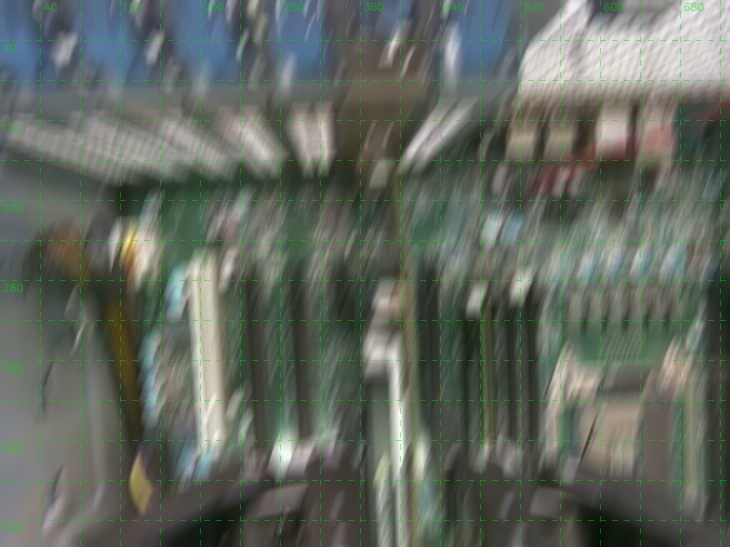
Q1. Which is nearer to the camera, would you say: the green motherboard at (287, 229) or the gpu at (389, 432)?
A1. The gpu.

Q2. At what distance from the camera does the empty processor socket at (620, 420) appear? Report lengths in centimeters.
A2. Approx. 23.5 centimeters.

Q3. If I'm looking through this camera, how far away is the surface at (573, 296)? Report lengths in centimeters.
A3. Approx. 23.3 centimeters.

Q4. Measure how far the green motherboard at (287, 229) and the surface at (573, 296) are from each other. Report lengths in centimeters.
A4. Approx. 14.1 centimeters.

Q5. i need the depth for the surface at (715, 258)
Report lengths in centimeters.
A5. Approx. 23.6 centimeters.

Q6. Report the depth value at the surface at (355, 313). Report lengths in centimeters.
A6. Approx. 22.9 centimeters.

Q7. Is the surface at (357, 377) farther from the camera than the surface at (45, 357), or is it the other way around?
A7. The surface at (357, 377).

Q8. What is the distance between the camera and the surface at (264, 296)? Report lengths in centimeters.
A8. Approx. 22.7 centimeters.

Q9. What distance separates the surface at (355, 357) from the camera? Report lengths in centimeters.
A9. Approx. 23.0 centimeters.

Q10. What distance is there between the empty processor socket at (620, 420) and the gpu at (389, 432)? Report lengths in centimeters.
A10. Approx. 14.2 centimeters.

